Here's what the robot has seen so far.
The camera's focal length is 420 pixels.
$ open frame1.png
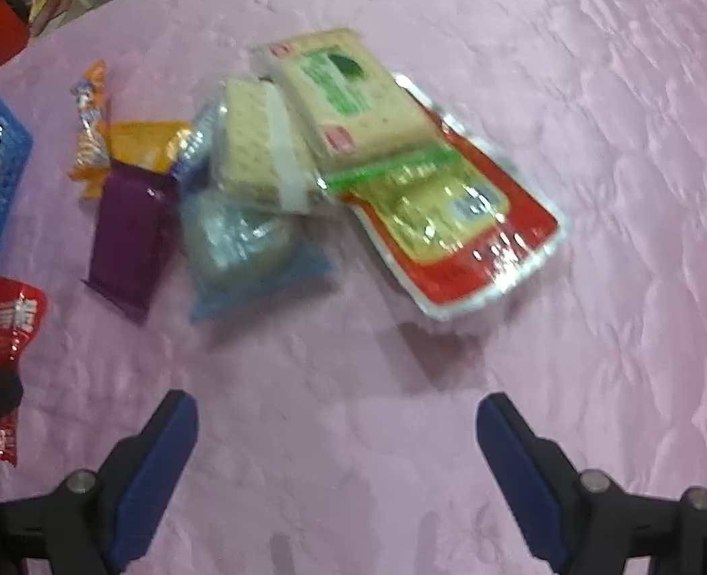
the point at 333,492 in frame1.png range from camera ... 16.0 cm
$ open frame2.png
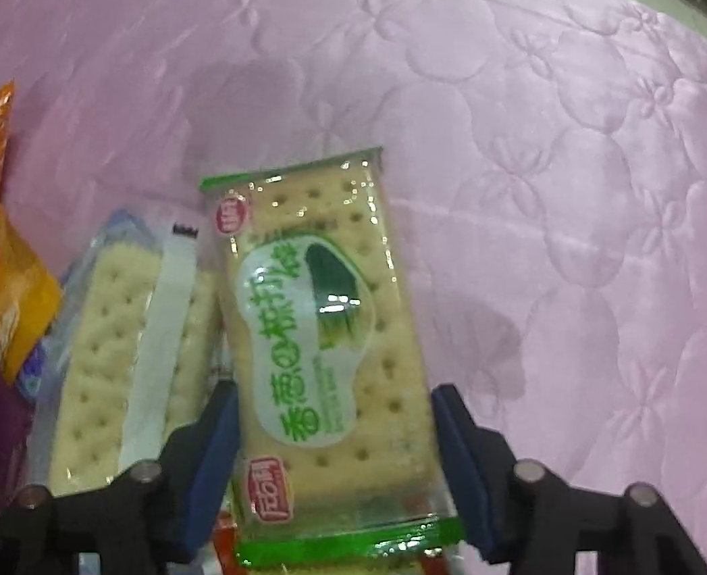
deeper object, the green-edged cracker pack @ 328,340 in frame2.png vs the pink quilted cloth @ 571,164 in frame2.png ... the pink quilted cloth
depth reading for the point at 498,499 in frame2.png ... 6.9 cm
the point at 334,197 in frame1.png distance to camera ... 17.9 cm
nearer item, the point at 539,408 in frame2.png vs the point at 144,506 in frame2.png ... the point at 144,506 in frame2.png
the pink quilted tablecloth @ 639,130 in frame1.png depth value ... 19.3 cm
